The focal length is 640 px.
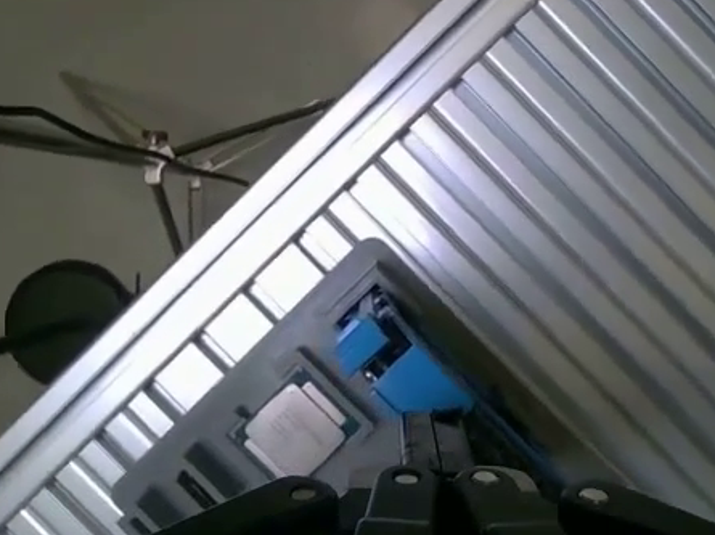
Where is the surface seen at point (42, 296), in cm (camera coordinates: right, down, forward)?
(-54.4, 4.9, 111.5)

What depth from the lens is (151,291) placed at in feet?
1.169

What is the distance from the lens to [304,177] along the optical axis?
351 mm

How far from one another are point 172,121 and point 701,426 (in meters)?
1.020

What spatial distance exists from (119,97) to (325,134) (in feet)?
3.094

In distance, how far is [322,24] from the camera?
1.130 metres

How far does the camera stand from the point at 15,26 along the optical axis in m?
1.184

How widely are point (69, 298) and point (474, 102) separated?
0.959 metres

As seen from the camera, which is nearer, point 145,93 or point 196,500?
point 196,500

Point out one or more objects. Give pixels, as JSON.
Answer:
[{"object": "cables", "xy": [28, 111]}]

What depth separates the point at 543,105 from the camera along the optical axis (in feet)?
1.126

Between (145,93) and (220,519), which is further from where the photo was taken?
(145,93)

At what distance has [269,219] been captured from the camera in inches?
13.89

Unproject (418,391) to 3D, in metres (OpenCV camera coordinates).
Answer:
(0.019, 0.038, 0.198)

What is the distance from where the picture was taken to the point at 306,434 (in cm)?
33.9

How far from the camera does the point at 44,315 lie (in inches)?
43.85

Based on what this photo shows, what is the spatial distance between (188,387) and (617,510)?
0.291m

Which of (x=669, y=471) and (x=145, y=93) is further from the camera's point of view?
(x=145, y=93)
